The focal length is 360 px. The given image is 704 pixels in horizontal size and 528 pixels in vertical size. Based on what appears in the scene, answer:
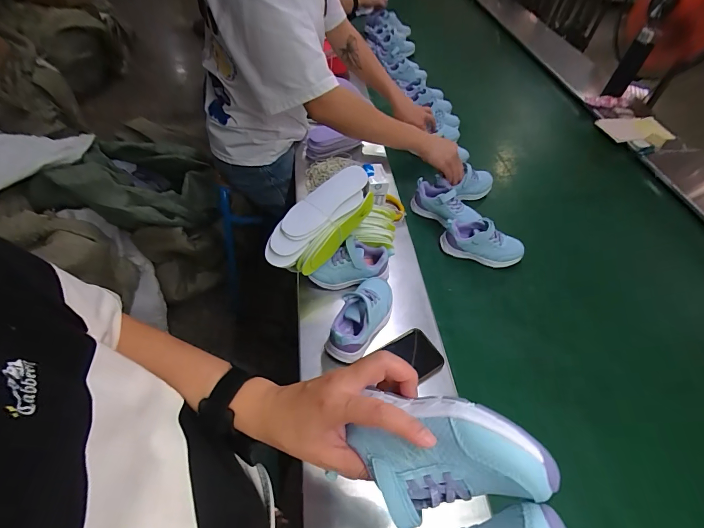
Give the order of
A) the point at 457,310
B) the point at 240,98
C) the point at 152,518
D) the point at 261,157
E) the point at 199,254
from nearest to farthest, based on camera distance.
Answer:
1. the point at 152,518
2. the point at 457,310
3. the point at 240,98
4. the point at 261,157
5. the point at 199,254

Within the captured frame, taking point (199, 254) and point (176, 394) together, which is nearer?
point (176, 394)

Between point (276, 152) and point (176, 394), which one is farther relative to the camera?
point (276, 152)

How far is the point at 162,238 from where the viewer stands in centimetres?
126.4

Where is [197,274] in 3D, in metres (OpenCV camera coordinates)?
(-0.586, 0.041, 1.352)

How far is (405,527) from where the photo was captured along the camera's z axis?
0.260 metres

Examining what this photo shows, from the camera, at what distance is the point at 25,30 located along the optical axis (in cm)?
199.2

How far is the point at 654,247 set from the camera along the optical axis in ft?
3.087

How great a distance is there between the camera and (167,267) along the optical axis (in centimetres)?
131.6

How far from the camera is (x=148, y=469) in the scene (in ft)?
0.840

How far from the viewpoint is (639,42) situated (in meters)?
1.242

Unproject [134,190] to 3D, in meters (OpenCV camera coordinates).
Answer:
(-0.770, -0.258, 1.263)

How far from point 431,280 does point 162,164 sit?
126.7 cm

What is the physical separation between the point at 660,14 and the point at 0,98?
9.051 feet

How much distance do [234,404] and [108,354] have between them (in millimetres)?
107

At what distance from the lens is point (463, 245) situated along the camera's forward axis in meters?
0.745

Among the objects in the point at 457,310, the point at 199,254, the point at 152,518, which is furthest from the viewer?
the point at 199,254

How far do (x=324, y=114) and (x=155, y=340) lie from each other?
518mm

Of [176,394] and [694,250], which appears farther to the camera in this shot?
[694,250]

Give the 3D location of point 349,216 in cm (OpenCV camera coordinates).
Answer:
(-0.4, -8.1, 60.3)

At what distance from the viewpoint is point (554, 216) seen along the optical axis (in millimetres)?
909

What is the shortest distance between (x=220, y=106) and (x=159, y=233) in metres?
0.621

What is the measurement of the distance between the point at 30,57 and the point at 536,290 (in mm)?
2377
